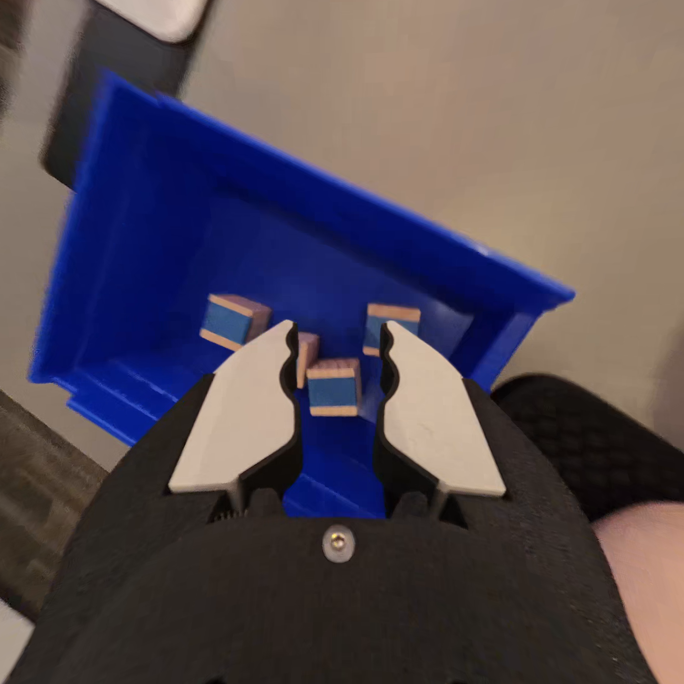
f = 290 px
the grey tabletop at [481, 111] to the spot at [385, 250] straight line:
0.127 m
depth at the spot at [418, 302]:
0.245 m
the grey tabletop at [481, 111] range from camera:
0.217 m
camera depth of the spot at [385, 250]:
0.221 m
